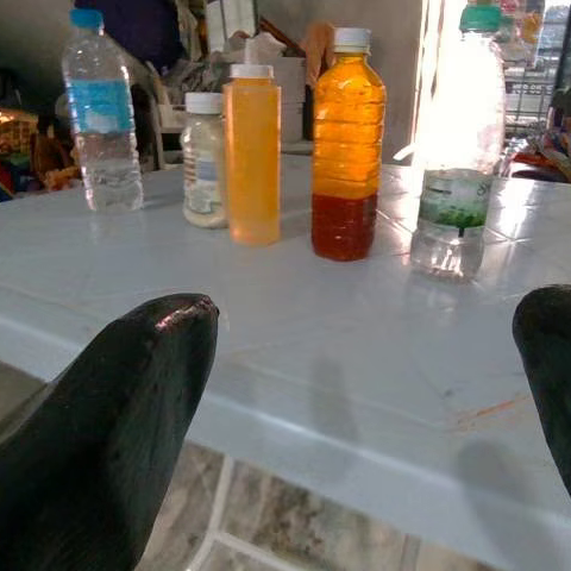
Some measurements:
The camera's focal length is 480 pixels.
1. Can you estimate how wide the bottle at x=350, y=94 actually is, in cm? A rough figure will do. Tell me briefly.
Looks like 6 cm.
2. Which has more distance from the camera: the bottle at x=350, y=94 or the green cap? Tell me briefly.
That's the bottle.
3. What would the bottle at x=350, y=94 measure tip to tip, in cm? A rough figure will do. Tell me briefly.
Looks like 20 cm.
